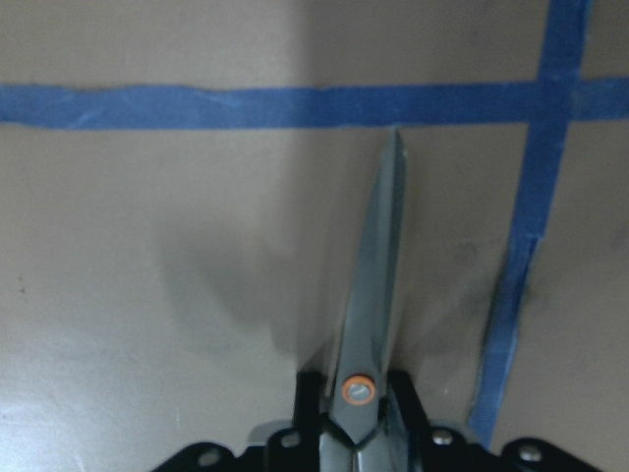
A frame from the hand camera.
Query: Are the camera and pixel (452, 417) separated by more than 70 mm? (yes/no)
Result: yes
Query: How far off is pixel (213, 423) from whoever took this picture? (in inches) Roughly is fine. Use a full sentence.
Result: Pixel (213, 423) appears at a camera distance of 6 in.
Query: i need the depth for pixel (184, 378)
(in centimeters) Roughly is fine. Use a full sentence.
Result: Measured from the camera, pixel (184, 378) is 15 cm away.
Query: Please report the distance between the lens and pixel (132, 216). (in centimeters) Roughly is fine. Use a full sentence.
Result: The distance from the camera to pixel (132, 216) is 13 cm.
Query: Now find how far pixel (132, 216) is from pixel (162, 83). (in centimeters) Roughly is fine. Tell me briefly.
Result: Straight-line distance, pixel (162, 83) to pixel (132, 216): 4 cm.
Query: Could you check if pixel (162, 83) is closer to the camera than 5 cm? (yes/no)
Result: no
